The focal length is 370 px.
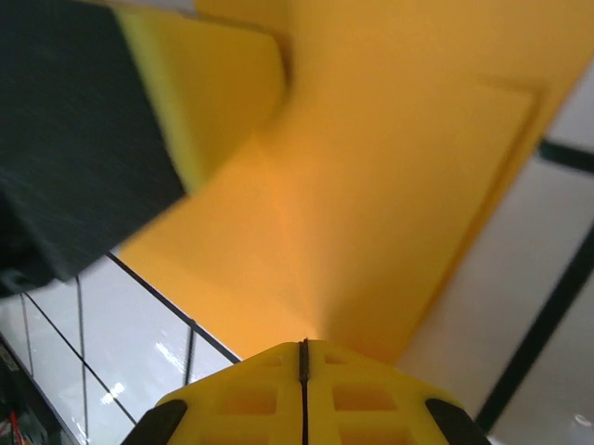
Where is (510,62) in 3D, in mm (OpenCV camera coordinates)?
(39, -30, 66)

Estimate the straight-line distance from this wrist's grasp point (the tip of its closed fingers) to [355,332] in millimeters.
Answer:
17

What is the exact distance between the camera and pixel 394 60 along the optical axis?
3.06 inches

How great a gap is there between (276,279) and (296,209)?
2.5 centimetres

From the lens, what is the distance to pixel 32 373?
33.1 centimetres

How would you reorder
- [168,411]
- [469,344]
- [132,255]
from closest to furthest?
[168,411], [469,344], [132,255]

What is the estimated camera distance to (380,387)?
6.9 centimetres

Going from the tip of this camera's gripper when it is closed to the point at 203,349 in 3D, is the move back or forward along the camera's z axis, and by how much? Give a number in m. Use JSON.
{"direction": "forward", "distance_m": 0.055}

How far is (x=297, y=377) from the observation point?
2.80 inches

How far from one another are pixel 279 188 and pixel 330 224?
19mm

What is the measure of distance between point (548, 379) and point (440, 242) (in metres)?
0.035

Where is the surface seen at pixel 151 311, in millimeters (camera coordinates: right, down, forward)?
(-66, 39, 167)

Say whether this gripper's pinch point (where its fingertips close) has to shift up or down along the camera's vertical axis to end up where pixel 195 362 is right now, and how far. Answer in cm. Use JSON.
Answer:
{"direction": "down", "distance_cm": 2.3}

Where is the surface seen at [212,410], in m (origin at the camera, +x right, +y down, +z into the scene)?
(-0.014, 0.031, 0.062)

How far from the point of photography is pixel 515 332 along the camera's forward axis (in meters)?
0.076

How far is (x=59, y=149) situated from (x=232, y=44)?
3.9 centimetres

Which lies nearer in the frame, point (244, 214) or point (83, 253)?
point (83, 253)

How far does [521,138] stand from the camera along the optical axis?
67mm

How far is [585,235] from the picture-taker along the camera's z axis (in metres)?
0.065

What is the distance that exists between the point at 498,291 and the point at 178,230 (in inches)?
4.29

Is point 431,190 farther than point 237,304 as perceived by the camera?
No

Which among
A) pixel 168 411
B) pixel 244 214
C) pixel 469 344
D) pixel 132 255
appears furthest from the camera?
pixel 132 255

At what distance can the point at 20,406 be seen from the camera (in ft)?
1.098

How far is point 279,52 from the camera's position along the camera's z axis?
0.094m

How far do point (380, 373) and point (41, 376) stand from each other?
0.355 m

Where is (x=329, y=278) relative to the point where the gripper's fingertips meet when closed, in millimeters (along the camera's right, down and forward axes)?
(7, -20, 9)

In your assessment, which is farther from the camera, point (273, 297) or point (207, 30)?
point (273, 297)
